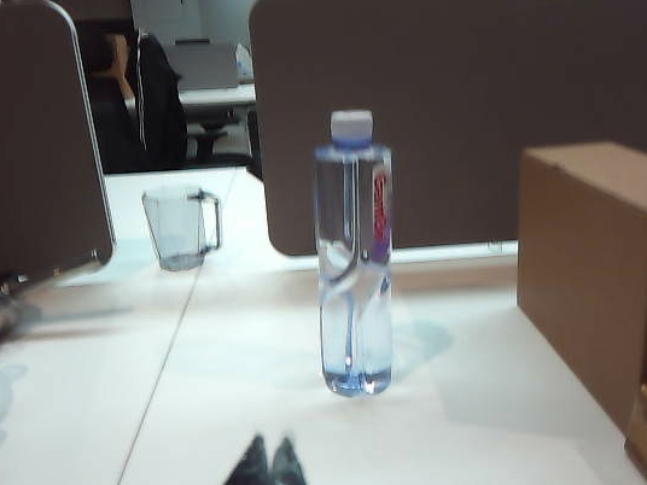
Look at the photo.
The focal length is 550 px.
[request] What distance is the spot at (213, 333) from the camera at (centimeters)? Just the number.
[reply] 59.6
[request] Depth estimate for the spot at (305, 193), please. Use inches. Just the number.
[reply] 27.9
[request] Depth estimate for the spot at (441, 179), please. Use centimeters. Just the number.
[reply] 71.3
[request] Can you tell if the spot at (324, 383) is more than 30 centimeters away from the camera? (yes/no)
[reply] Yes
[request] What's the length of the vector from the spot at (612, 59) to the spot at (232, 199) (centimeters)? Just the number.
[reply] 73.3
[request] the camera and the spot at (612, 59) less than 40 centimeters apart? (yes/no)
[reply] No
